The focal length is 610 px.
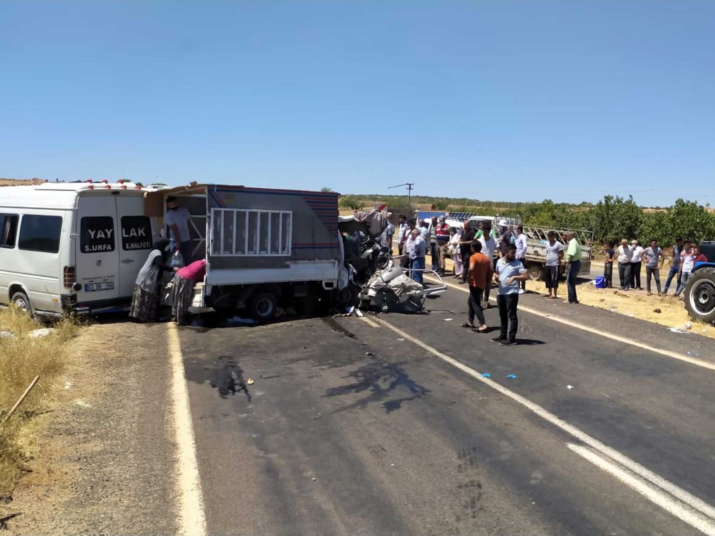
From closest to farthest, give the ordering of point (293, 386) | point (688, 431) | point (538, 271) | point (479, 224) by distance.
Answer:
point (688, 431)
point (293, 386)
point (538, 271)
point (479, 224)

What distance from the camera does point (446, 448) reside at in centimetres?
565

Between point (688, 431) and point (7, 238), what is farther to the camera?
point (7, 238)

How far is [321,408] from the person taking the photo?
6777 millimetres

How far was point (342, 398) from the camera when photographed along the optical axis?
7144 mm

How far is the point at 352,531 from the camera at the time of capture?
13.7ft

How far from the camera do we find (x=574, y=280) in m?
15.0

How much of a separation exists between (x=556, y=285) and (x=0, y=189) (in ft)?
41.8

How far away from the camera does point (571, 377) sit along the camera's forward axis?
8.04m

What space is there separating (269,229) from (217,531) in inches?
308

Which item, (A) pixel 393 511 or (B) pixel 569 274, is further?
(B) pixel 569 274

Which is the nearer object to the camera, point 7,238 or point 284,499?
point 284,499

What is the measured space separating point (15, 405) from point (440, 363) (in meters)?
5.42

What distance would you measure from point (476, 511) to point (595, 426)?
2.35m

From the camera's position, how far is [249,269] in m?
11.4

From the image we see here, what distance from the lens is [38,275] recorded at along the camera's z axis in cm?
1070

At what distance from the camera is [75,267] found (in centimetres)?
1035

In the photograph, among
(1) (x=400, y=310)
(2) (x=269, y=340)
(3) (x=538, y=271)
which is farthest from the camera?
(3) (x=538, y=271)

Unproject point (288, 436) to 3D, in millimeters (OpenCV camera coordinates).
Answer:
(-677, 1654, 5932)

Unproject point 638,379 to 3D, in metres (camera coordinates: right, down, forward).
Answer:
(3.67, 1.46, 7.94)

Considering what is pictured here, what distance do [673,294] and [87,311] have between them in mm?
15801

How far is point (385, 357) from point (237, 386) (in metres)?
2.44

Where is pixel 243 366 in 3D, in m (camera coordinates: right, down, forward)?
(-1.62, 1.39, 8.61)
